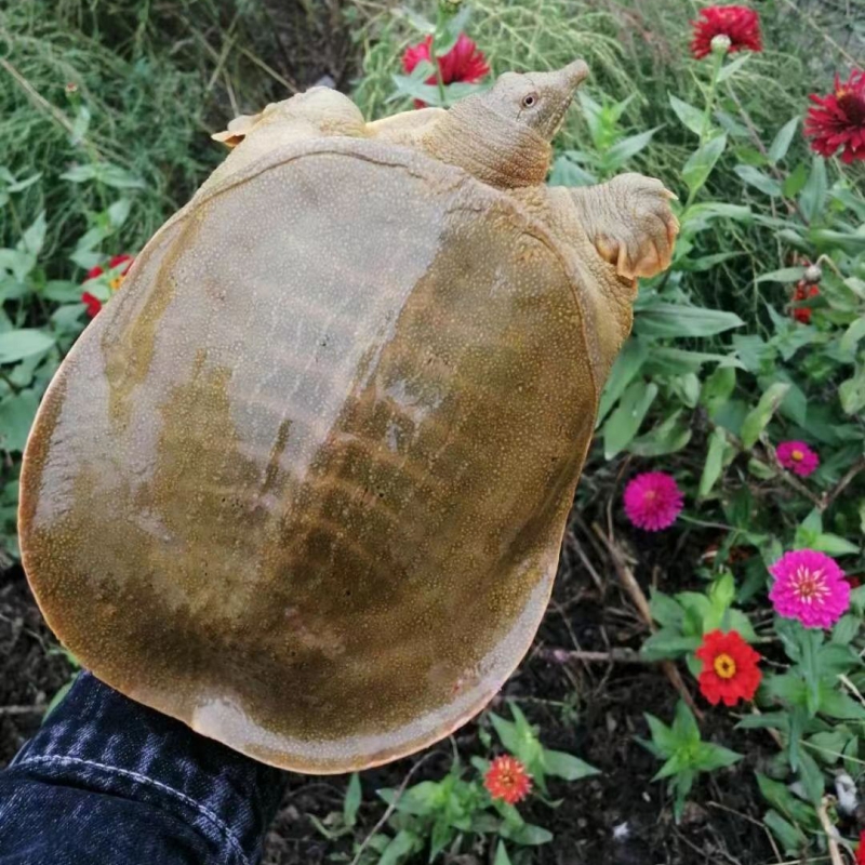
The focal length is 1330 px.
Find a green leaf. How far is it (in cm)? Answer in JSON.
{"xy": [683, 320], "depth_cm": 90.1}
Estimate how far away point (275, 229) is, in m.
0.726
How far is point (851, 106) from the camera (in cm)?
85.4
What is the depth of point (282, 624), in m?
0.720
